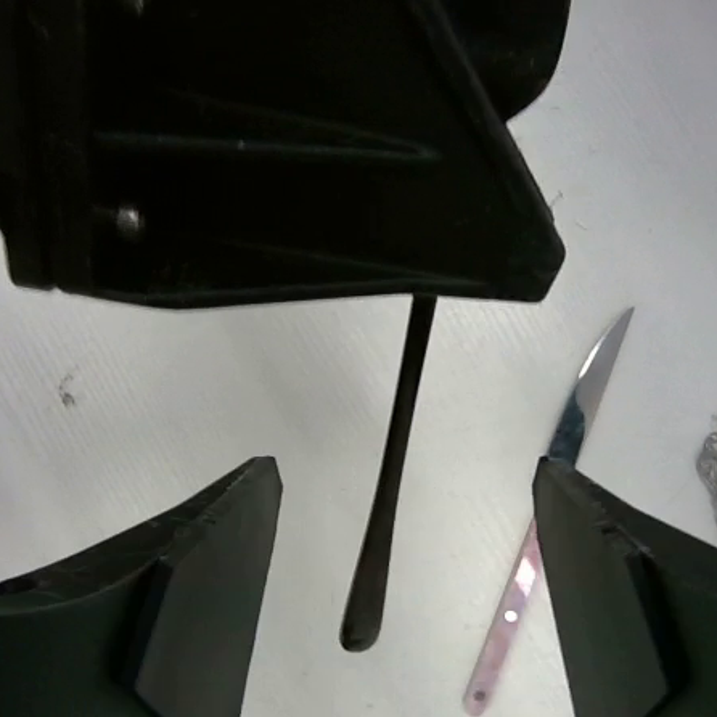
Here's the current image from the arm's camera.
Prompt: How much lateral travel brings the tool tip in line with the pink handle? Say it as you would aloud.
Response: seven centimetres right

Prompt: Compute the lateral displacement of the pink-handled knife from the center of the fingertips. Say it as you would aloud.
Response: ten centimetres right

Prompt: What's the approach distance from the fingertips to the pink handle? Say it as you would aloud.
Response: seven centimetres

